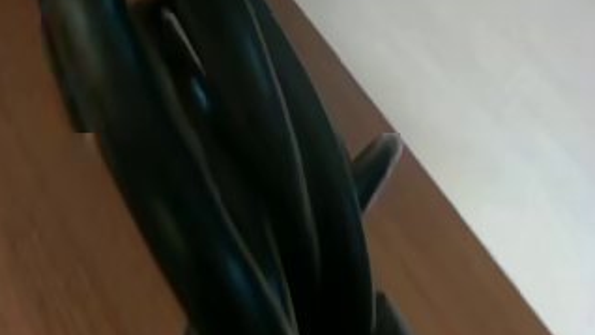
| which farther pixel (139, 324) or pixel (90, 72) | Pixel (139, 324). |
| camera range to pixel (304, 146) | 79 mm. |
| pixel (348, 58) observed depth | 759 mm. |
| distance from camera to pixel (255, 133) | 77 mm. |
